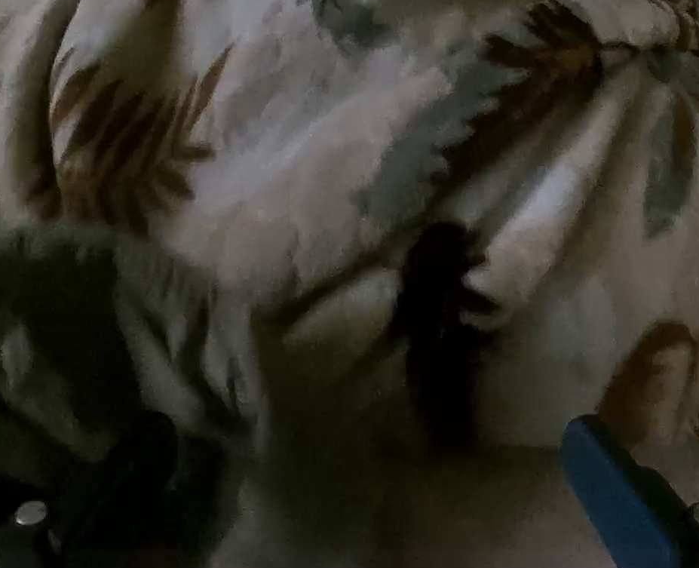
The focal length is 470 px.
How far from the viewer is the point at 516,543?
0.782 feet

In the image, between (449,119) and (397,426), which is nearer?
(449,119)

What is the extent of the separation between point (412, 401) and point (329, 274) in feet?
0.271

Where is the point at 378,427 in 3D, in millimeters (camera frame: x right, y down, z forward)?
(16, 78, 247)

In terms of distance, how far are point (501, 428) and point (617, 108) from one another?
179 mm

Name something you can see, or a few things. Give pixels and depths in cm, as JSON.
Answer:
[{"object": "hood", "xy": [41, 350], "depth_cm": 10.4}, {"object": "leaf-print blanket", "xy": [433, 123], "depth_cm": 17.6}]

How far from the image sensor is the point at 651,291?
19.4 cm

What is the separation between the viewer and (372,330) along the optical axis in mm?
204

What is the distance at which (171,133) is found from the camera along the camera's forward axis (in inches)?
8.41

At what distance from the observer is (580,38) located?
170mm

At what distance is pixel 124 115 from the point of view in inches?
7.92

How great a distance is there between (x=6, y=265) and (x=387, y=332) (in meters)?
0.154

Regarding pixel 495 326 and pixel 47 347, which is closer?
pixel 47 347

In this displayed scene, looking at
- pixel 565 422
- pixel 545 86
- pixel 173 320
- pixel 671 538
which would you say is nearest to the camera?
pixel 671 538

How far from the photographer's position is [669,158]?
18.1 cm

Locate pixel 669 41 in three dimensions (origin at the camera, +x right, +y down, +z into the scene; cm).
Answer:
(17.1, -13.0, 18.2)

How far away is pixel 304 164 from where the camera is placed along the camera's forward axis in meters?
0.193
